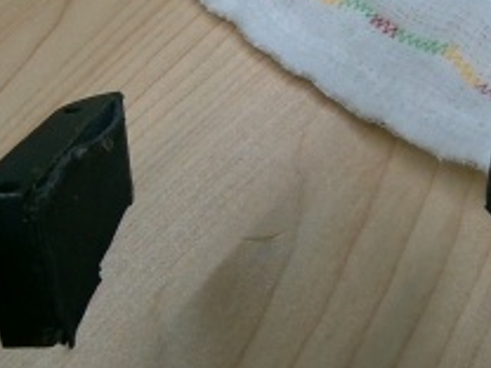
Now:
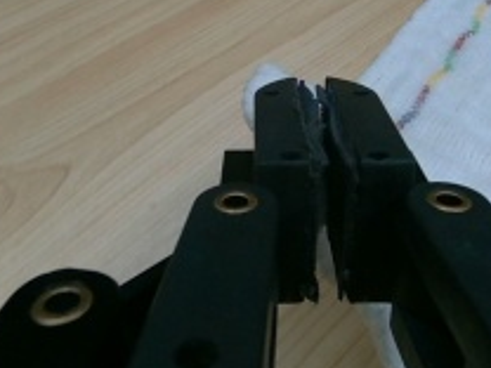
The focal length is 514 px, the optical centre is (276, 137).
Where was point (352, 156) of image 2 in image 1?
on the gripper
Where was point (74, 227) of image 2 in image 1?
out of view
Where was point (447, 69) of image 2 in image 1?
out of view
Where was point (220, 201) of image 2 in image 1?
on the gripper
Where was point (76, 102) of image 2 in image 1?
out of view
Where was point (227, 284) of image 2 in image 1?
on the gripper
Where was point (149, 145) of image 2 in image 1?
out of view
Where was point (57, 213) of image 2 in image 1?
out of view
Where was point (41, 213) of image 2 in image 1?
out of view
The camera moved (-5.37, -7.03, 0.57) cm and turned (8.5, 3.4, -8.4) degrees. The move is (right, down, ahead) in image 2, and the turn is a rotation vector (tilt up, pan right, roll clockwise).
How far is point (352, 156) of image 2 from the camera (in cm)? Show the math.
In image 1: it moves with the camera, so can't triangulate
Estimated depth ≈ 8.2 cm
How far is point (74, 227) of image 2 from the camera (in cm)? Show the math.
In image 1: out of view, so can't triangulate
Estimated depth ≈ 17.1 cm
